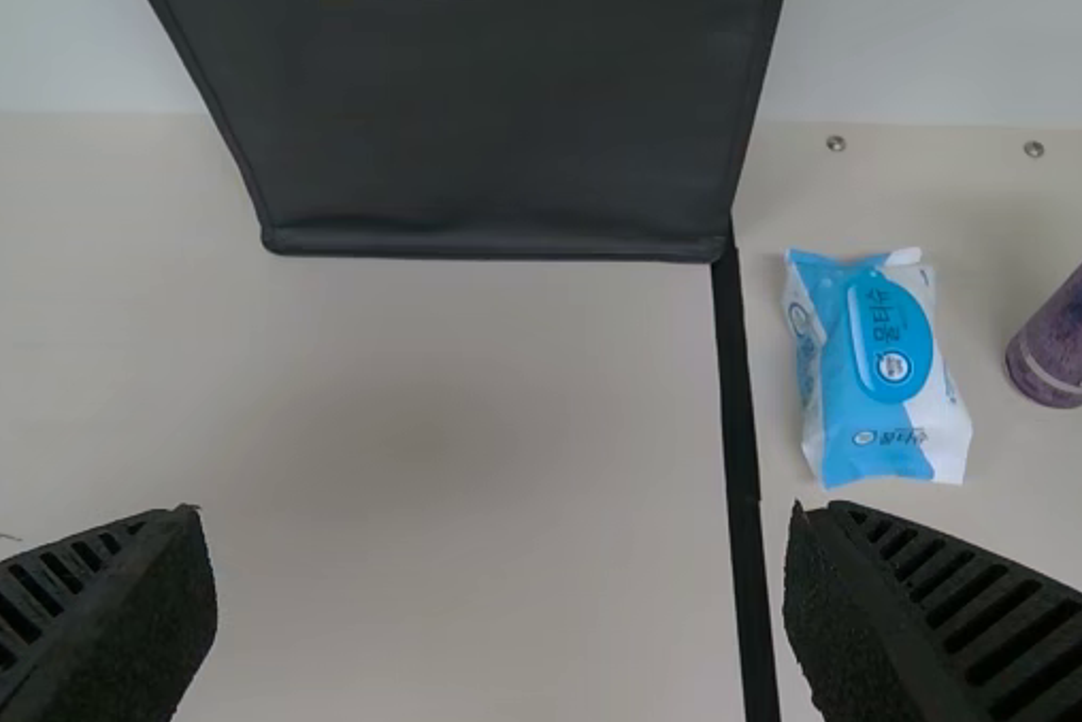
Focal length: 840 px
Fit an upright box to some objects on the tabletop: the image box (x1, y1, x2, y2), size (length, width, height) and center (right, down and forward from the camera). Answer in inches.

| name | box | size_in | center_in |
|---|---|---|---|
| blue wet wipes pack | [784, 249, 971, 490] | [5.4, 3.3, 2.3] | [7.2, 0.1, 18.6] |

